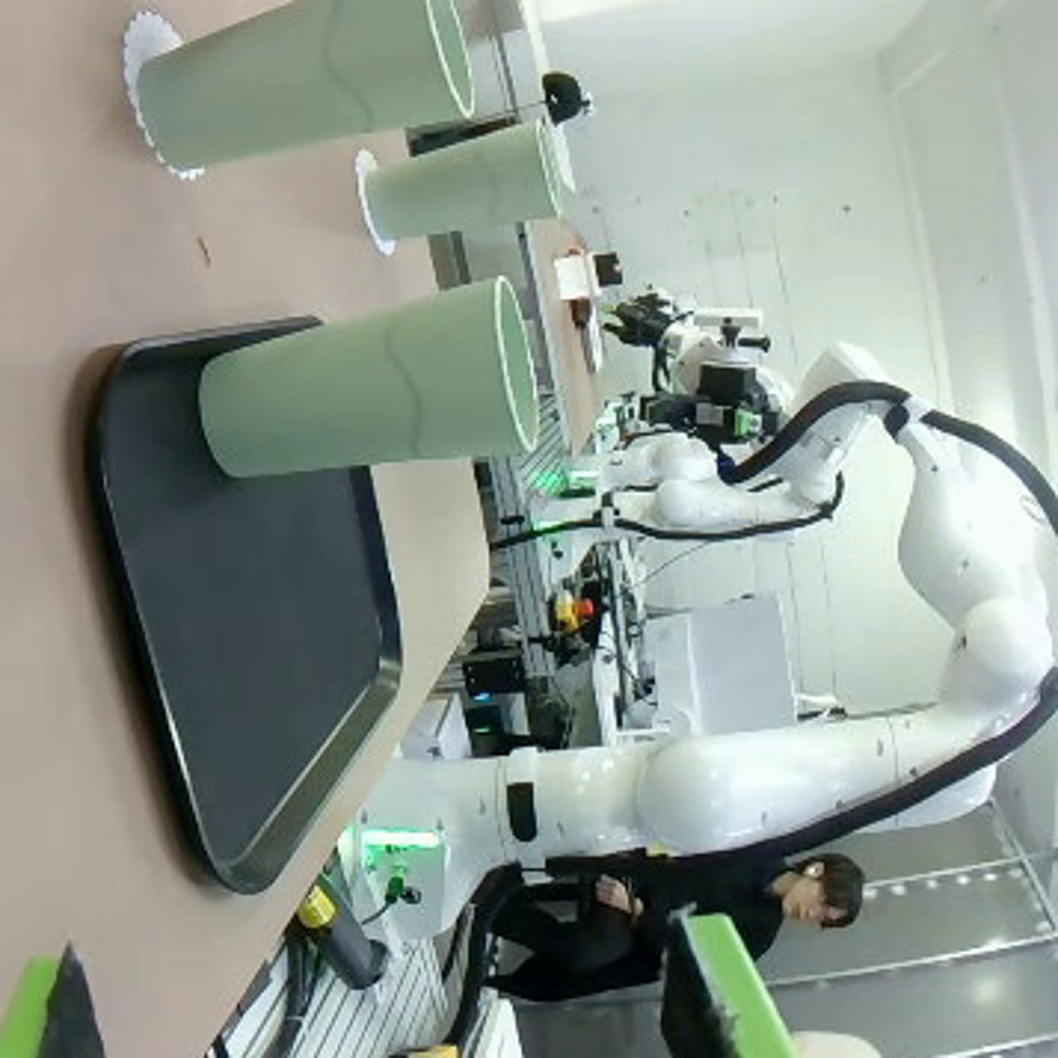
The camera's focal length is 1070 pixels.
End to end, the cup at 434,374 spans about 16.8 cm.
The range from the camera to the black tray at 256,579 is 57.0 cm.
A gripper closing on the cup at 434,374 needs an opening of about 6.8 cm.
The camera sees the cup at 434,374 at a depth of 48.3 cm.
